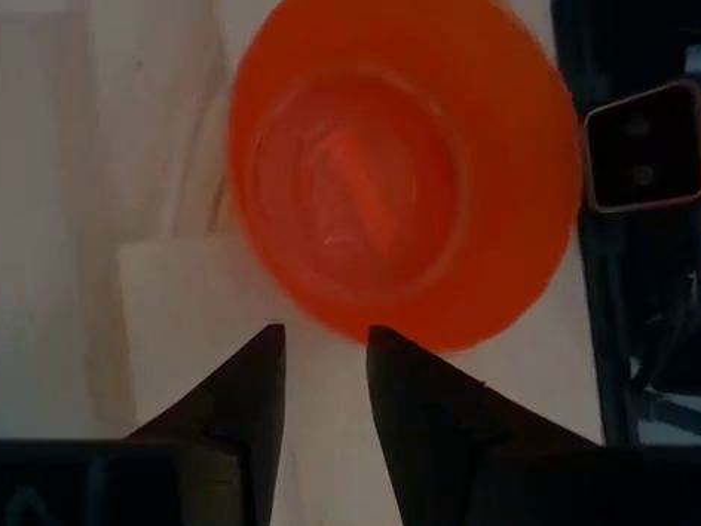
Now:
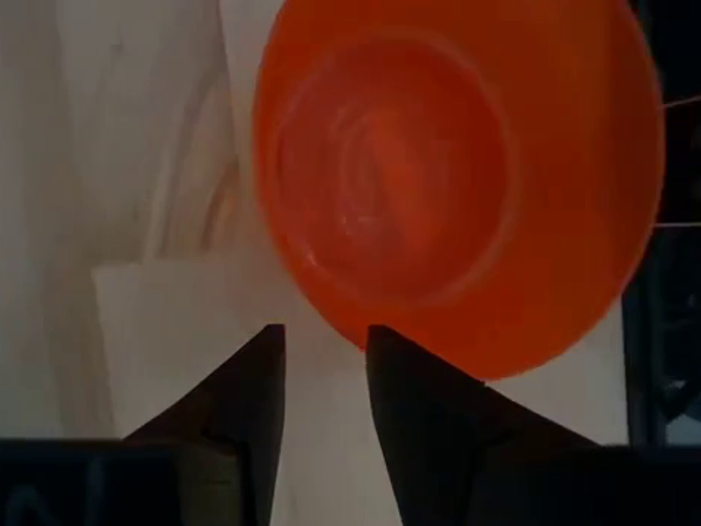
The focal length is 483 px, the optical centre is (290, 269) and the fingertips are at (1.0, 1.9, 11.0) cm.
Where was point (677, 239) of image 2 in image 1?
[627, 223]
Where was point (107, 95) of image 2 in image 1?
[128, 103]
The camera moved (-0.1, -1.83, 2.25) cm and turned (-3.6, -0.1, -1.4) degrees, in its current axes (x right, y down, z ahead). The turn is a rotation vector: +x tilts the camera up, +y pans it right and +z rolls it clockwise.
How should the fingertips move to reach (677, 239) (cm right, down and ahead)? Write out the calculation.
In image 1: (627, 223)
Lens distortion: small
With the camera's turn undone = (627, 223) rotated by (3.6, 0.1, 1.4) degrees = (632, 200)
Shift in x = 632 - 677 = -45 px
Pixels from centre = 632 - 290 = 342 px
Depth = (focal length * move right - pixels from centre * move ahead) / shift = (483 * (-0.1) - 342 * 2.25) / (-45) = (-48.3 - 769.5) / (-45) = -817.8 / (-45) = 18.2 cm
Right of the camera: about 14.9 cm
Down from the camera: about -1.1 cm
Offset = (right, down, depth) - fingertips = (14.9, -1.1, 18.2) - (1.0, 1.9, 11.0) = (13.9, -3.0, 7.2) cm
Is that point where the fingertips would close? no
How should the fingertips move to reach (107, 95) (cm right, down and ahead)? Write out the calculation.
In image 1: (128, 103)
Lens distortion: small
With the camera's turn undone = (128, 103) rotated by (3.6, 0.1, 1.4) degrees = (130, 64)
Shift in y = 64 - 95 = -31 px
Pixels from centre = 64 - 269 = -205 px
Depth = (focal length * move down - pixels from centre * move ahead) / shift = (483 * (-1.83) - (-205) * 2.25) / (-31) = (-883.89 - (-461.25)) / (-31) = -422.64 / (-31) = 13.6 cm
Right of the camera = (x - centre x) * depth / focal length = (107 - 290) * 13.6 / 483 = -5.2 cm
Down from the camera = (y - centre y) * depth / focal length = (95 - 269) * 13.6 / 483 = -4.9 cm
Offset = (right, down, depth) - fingertips = (-5.2, -4.9, 13.6) - (1.0, 1.9, 11.0) = (-6.2, -6.8, 2.6) cm
Is that point where the fingertips would close? no
